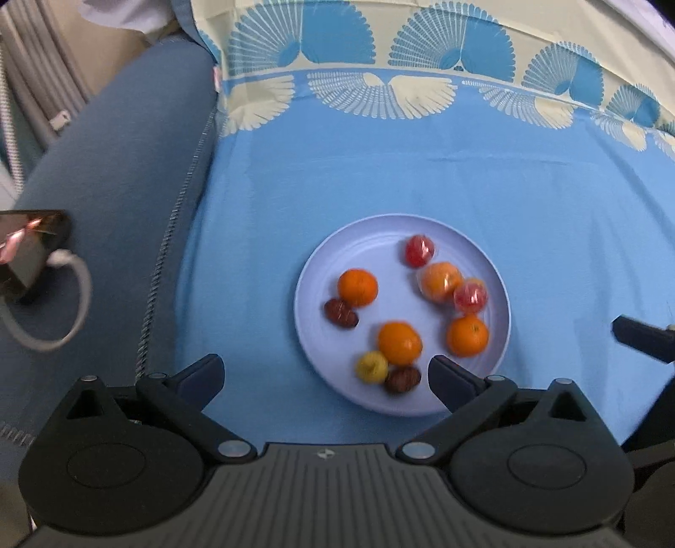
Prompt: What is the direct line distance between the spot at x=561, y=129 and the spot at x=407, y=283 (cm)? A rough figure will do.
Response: 49 cm

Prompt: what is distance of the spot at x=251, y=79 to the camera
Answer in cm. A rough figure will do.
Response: 47 cm

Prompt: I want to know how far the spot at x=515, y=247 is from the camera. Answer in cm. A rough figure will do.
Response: 31 cm

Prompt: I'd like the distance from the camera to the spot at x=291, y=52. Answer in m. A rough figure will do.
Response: 0.44 m

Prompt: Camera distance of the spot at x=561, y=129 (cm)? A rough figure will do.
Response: 42 cm

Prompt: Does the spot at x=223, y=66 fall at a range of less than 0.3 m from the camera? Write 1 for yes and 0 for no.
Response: 0

